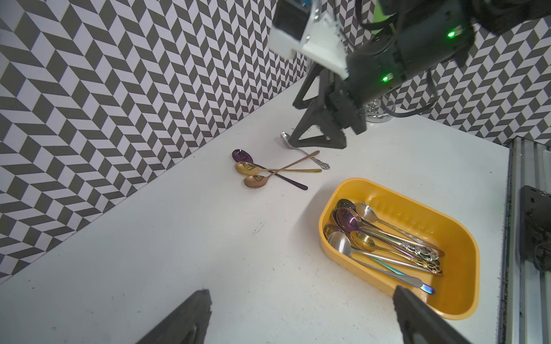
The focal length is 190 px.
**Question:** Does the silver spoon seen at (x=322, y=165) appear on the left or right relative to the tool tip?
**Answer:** To reach the silver spoon seen at (x=322, y=165), the hand has to go right.

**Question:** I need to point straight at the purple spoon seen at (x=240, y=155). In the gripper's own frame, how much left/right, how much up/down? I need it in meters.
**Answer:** The sideways and vertical offset from the gripper's axis to the purple spoon seen at (x=240, y=155) is 0.122 meters to the left and 0.080 meters down.

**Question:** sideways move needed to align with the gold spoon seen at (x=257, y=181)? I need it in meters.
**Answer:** The lateral move that lines the hand up with the gold spoon seen at (x=257, y=181) is 0.070 meters to the left.

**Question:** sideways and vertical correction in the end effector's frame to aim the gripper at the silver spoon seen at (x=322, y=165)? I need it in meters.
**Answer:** The in-plane displacement from the gripper axis to the silver spoon seen at (x=322, y=165) amounts to 0.089 meters to the right and 0.100 meters down.

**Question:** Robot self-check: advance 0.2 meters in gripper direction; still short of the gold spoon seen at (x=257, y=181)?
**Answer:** Yes.

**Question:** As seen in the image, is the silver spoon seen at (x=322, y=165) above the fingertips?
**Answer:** Yes.

